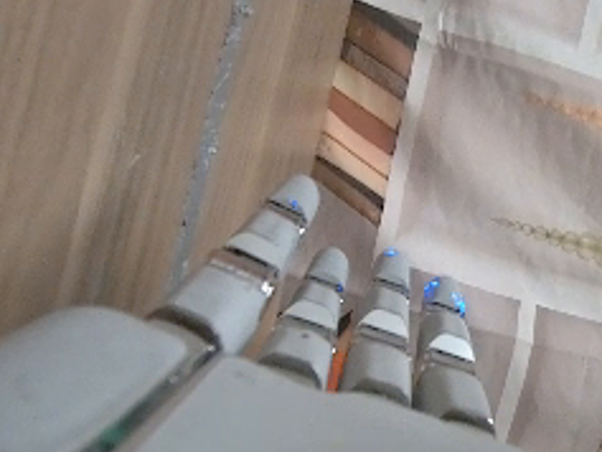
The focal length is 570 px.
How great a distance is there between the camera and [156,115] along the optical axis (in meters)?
0.231

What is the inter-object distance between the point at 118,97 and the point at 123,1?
0.088 ft

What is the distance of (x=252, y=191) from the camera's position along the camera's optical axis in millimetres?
369

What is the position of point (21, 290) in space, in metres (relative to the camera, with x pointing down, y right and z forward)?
(0.017, -0.073, 0.183)

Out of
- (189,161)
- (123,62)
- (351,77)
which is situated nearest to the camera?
(123,62)

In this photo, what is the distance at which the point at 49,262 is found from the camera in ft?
0.628

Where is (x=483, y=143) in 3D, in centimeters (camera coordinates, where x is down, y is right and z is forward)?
(-7.2, 17.2, 51.0)

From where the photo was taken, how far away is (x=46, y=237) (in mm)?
187

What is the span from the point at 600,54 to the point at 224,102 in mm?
376

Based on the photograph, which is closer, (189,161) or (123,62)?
(123,62)

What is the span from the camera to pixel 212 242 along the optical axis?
1.050 feet

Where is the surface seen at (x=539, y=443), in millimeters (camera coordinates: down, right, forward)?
(193, 227, 497)

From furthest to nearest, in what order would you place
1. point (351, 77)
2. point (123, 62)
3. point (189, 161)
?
point (351, 77) > point (189, 161) > point (123, 62)

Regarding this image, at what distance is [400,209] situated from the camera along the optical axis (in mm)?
522

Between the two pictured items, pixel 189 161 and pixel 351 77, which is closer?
pixel 189 161

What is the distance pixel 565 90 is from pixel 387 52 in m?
0.168

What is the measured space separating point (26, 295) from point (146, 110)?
0.071 metres

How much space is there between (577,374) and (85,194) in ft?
1.494

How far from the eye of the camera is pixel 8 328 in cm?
18.1

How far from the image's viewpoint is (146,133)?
22.8cm

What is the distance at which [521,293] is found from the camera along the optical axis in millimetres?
503

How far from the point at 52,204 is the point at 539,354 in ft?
1.447
